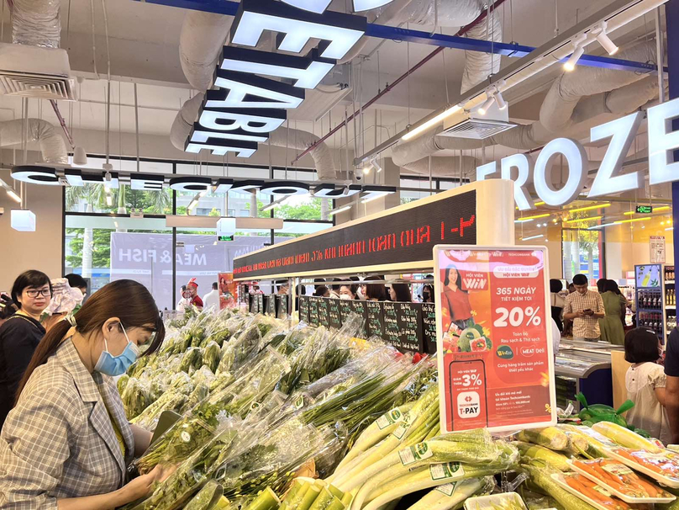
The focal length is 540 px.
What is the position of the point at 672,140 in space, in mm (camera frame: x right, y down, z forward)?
(2942, -1006, 4766)

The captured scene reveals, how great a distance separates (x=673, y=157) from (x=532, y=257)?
4.26 meters

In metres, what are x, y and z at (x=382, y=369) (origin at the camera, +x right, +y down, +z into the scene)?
(0.16, 0.42, 2.01)

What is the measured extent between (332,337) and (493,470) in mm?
1517

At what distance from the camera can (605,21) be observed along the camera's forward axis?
3.70m

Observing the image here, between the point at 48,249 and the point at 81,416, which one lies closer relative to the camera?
the point at 81,416

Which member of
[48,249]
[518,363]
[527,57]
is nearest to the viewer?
[518,363]

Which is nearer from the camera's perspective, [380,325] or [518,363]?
[518,363]

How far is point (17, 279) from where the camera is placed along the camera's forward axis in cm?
432

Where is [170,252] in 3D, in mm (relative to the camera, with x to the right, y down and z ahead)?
(-4390, -76, 13992)

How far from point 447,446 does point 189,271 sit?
44.5 feet

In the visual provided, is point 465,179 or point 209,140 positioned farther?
point 465,179

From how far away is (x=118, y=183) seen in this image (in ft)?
30.2

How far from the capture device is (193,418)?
1.79 metres

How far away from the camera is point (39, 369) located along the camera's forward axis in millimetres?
1727

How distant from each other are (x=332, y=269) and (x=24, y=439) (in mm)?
2198

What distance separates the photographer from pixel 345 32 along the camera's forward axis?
4.59 m

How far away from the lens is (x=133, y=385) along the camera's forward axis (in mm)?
2707

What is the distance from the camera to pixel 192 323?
433cm

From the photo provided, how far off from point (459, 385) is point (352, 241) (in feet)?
5.73

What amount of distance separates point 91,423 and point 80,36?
7.23 meters

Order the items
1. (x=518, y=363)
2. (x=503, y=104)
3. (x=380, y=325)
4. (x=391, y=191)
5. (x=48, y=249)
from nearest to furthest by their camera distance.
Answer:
1. (x=518, y=363)
2. (x=380, y=325)
3. (x=503, y=104)
4. (x=391, y=191)
5. (x=48, y=249)

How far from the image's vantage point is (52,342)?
1815 mm
